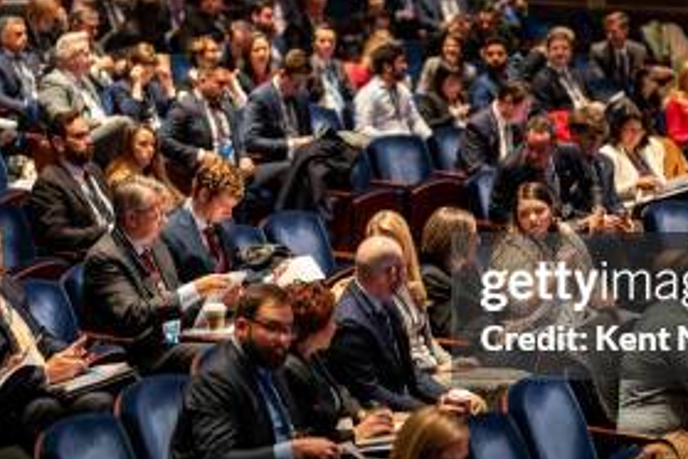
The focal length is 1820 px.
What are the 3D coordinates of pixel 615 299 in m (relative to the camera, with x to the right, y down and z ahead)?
(1.18, 0.31, 7.97)

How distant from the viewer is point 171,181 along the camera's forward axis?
390 inches

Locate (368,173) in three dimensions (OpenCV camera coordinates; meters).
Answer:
(0.14, -0.31, 10.15)

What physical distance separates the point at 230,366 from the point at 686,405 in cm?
192

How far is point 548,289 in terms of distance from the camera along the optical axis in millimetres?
7560

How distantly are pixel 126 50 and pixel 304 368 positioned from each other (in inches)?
261

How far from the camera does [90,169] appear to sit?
8.39 meters

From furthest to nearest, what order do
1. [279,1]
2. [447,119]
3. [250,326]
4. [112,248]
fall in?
[279,1] → [447,119] → [112,248] → [250,326]

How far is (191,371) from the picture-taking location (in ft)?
19.3

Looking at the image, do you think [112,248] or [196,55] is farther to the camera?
[196,55]

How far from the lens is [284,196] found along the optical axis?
9.69 m

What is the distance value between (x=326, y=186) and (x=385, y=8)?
4.94 m

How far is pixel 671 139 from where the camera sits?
11050 millimetres

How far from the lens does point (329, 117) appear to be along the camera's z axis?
36.1ft

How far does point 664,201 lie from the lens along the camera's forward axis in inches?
378

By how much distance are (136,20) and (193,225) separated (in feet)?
23.2

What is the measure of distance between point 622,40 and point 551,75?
4.17 ft

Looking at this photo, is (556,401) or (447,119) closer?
(556,401)

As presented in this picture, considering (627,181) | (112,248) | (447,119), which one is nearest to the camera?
(112,248)

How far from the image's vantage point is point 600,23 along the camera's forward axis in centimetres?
1533

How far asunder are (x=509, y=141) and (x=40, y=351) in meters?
4.41

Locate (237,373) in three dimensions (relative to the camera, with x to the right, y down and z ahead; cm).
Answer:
(-31, 42, 533)

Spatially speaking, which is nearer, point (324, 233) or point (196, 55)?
point (324, 233)
